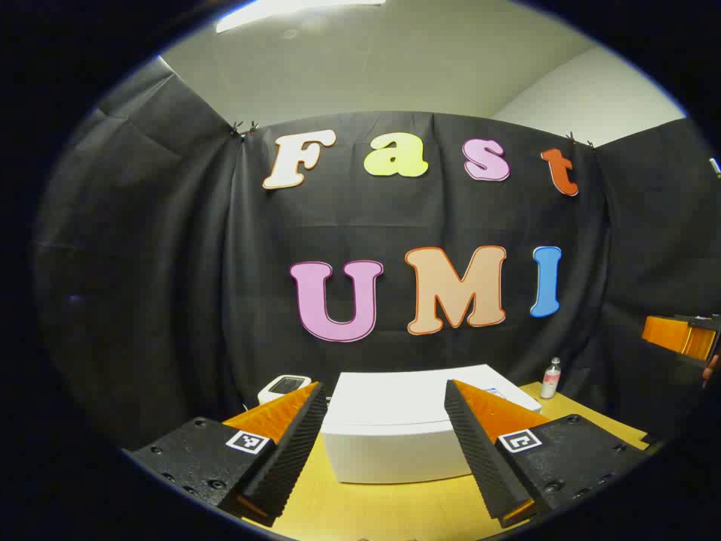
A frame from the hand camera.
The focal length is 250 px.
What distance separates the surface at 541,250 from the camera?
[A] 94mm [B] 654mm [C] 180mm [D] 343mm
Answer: B
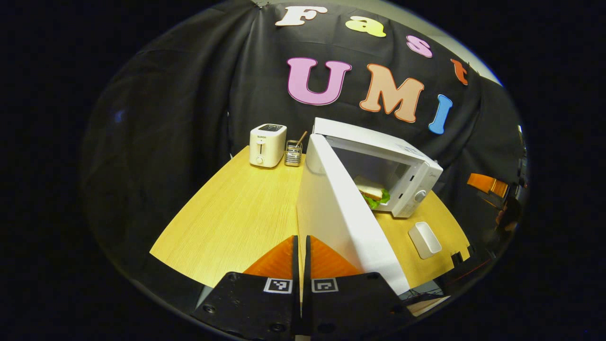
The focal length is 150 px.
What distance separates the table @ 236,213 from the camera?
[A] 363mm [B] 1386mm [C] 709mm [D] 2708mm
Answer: A
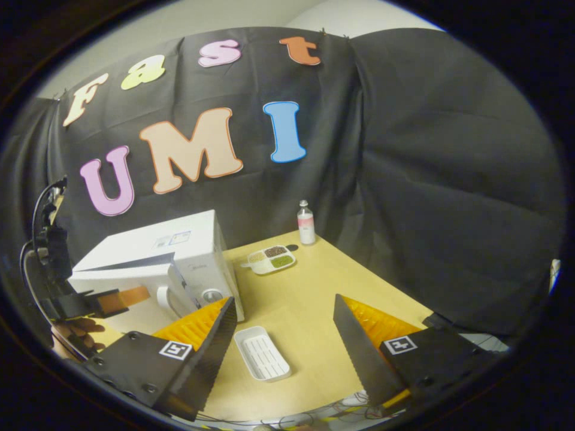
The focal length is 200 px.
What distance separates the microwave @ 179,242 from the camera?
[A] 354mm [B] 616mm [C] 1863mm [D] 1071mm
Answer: A
